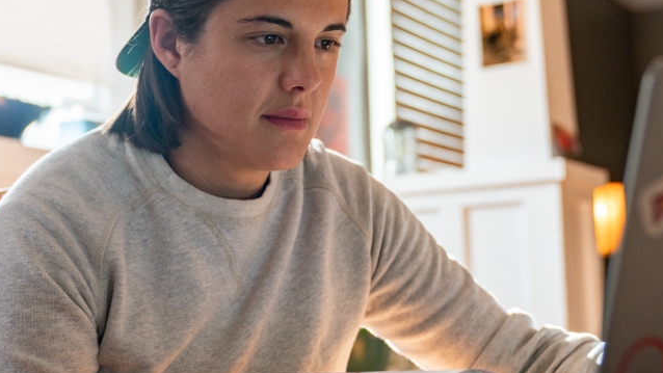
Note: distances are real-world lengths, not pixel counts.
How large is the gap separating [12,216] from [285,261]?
0.35m

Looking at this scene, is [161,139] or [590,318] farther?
[590,318]

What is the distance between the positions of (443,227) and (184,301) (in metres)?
2.18

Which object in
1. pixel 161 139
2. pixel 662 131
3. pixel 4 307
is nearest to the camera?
pixel 662 131

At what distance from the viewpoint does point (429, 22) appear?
13.0ft

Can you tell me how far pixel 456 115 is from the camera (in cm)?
406

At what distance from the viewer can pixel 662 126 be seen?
425 mm

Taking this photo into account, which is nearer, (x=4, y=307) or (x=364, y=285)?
(x=4, y=307)

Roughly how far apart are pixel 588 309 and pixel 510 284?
28cm

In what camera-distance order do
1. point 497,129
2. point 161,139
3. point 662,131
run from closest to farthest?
point 662,131 < point 161,139 < point 497,129

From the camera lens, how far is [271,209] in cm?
122

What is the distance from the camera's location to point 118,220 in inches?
42.1

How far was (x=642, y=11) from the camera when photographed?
6.68 meters

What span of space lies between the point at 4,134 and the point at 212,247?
1.50 m

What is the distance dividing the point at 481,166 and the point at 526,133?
172 mm

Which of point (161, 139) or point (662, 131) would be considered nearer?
point (662, 131)

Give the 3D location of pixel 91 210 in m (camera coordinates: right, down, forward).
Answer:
(-0.25, 0.03, 1.05)

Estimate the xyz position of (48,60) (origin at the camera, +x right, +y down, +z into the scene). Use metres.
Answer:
(-0.80, -0.35, 2.77)

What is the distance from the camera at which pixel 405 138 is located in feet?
11.2

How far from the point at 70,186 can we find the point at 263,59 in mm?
258

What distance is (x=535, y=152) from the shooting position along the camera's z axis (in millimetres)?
3152

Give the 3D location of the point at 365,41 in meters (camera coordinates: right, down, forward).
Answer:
(0.12, -0.54, 3.72)

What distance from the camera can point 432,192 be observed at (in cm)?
322
